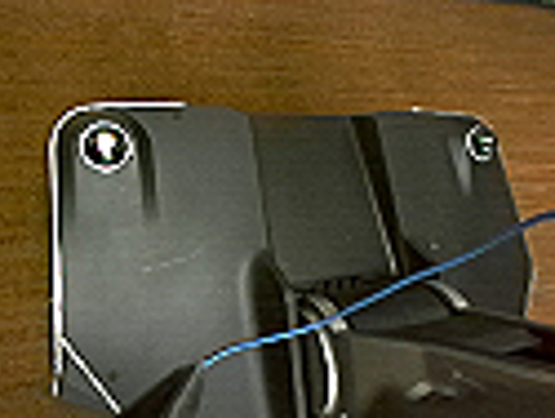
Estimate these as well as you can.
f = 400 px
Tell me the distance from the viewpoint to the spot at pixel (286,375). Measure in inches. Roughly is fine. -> 16 in
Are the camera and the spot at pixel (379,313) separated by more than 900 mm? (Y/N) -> N
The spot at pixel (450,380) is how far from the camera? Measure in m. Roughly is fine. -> 0.27 m
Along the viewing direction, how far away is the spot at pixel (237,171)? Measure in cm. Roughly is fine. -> 48 cm
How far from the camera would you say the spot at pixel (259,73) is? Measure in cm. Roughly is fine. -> 80 cm
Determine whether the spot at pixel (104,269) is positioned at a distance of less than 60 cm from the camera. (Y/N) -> Y
